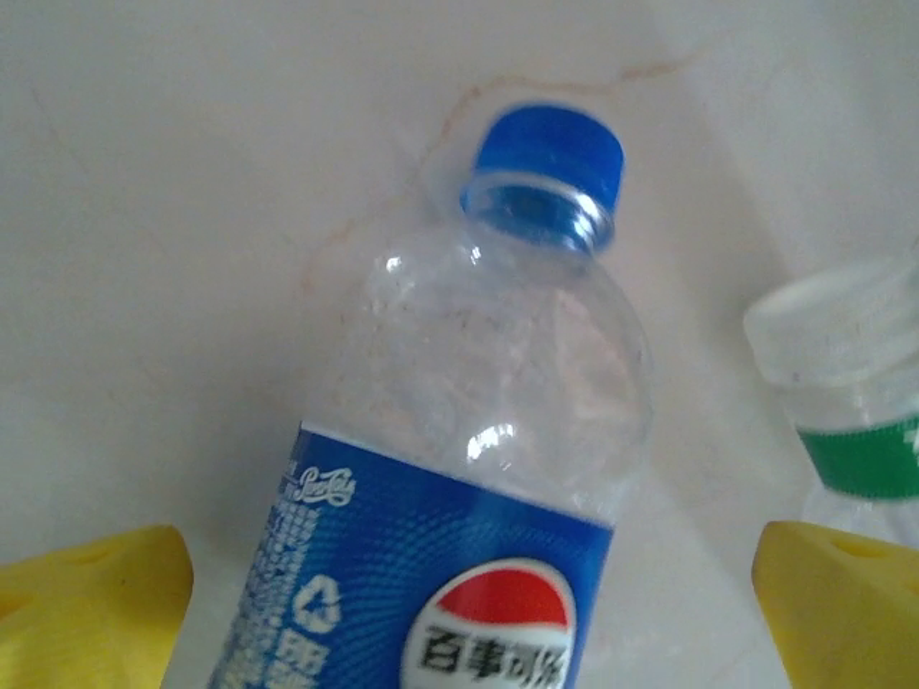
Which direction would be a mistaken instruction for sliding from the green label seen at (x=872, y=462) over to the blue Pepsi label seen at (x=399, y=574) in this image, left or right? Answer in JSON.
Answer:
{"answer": "right"}
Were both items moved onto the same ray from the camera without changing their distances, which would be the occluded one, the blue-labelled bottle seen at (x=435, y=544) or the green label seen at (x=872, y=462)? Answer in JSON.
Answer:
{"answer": "the green label"}
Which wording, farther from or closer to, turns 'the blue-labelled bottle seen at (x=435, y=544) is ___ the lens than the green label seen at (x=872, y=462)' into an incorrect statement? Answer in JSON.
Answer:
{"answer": "farther from"}
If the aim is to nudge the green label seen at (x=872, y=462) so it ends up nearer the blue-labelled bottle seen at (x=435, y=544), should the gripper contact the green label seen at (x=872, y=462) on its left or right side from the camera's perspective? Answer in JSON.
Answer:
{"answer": "right"}
